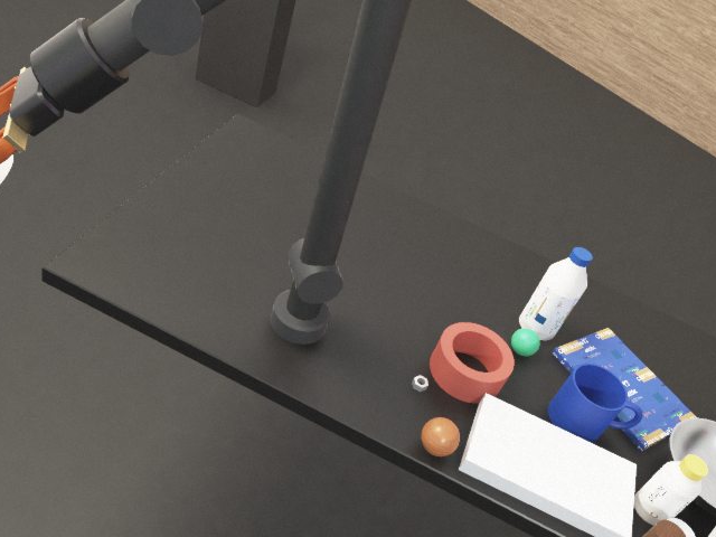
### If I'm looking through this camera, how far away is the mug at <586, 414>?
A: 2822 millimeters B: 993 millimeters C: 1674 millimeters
B

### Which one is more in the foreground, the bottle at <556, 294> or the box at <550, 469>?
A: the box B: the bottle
A

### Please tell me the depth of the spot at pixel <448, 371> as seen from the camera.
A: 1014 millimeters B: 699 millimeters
A

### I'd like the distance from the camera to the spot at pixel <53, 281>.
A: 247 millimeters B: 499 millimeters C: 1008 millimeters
C

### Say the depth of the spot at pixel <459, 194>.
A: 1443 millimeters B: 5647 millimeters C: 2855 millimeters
C

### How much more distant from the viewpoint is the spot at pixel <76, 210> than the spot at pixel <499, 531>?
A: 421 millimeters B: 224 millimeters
A

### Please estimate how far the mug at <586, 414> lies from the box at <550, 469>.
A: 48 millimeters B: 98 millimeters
B

